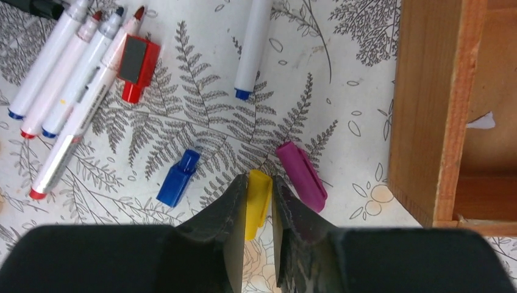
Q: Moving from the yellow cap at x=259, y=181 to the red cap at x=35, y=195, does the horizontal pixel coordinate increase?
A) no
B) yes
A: A
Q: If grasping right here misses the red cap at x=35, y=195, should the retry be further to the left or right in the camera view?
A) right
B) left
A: B
